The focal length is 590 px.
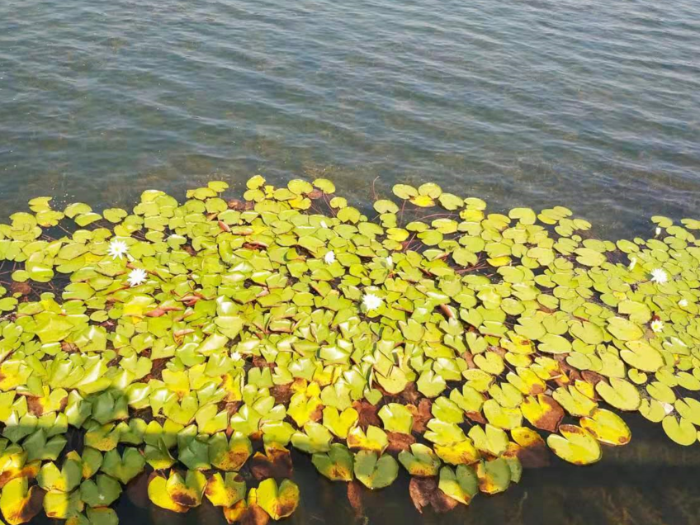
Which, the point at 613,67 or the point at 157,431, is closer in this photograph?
the point at 157,431

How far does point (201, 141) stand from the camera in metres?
9.10

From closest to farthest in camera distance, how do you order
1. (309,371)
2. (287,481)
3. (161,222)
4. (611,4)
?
(287,481) → (309,371) → (161,222) → (611,4)

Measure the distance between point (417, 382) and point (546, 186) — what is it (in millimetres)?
4647

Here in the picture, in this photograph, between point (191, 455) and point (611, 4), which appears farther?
point (611, 4)

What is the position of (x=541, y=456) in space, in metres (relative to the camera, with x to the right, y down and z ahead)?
(1.64, 1.67, 5.14)

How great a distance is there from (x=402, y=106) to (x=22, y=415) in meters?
7.87

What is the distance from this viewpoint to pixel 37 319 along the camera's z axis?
561 centimetres

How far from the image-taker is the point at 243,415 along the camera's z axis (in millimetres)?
4979

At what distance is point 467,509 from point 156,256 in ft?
13.9

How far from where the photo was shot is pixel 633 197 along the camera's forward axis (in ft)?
29.0

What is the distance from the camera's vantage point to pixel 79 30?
11455 millimetres

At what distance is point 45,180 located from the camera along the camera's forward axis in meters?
7.87

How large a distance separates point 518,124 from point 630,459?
6.52 m

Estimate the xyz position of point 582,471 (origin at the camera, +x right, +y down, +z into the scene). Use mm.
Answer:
(1984, 1795, 5116)

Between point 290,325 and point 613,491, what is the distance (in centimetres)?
321

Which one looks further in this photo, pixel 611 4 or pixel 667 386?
pixel 611 4

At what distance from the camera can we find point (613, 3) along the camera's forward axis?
1521 cm

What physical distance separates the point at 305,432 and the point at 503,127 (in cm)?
708

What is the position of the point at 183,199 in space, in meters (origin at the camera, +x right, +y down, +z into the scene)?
(-2.23, -0.85, 7.84)

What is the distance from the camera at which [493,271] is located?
710 cm

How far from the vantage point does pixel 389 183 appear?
28.4 ft

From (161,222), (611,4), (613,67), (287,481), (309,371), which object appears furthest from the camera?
(611,4)
